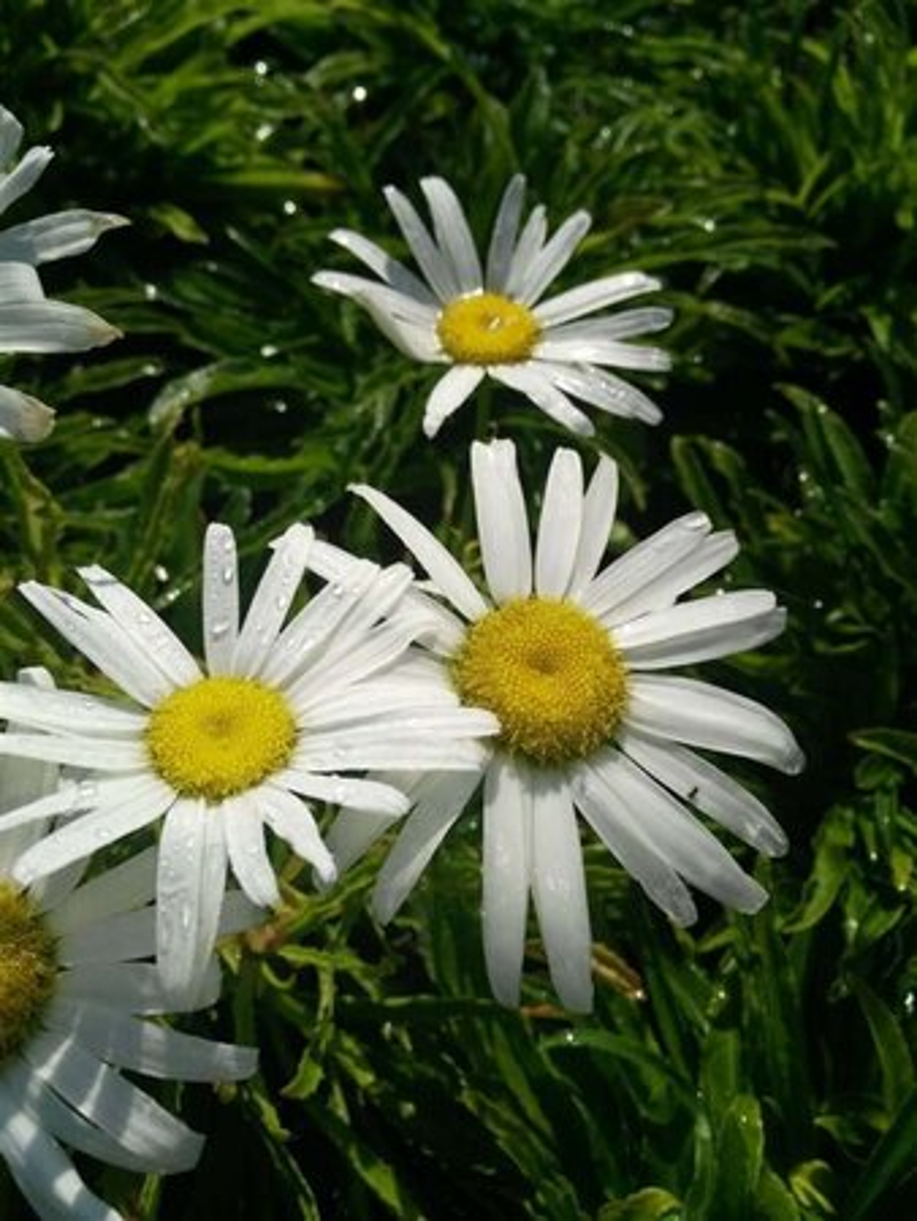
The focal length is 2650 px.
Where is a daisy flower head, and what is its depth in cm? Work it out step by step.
Position in the image: (584, 717)
Endpoints: (568, 451), (590, 1005)
Size in the image = √((590 − 568)² + (1005 − 451)²) = 554 px
Real size ≈ 7.3 cm
Depth = focal length × real size ÷ size in the image = 2650 × 7.3 ÷ 554 = 34.9 cm
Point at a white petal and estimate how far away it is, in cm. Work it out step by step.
Position in the image: (505, 875)
Endpoints: (505, 758), (505, 1002)
Size in the image = 1002 − 758 = 244 px
Real size ≈ 3.1 cm
Depth = focal length × real size ÷ size in the image = 2650 × 3.1 ÷ 244 = 33.7 cm
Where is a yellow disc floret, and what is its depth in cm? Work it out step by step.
Position in the image: (543, 679)
Endpoints: (478, 619), (611, 736)
Size in the image = √((611 − 478)² + (736 − 619)²) = 177 px
Real size ≈ 2.3 cm
Depth = focal length × real size ÷ size in the image = 2650 × 2.3 ÷ 177 = 34.4 cm
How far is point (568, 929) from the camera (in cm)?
33.9
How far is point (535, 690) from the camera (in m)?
0.343
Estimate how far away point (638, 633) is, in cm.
35.9
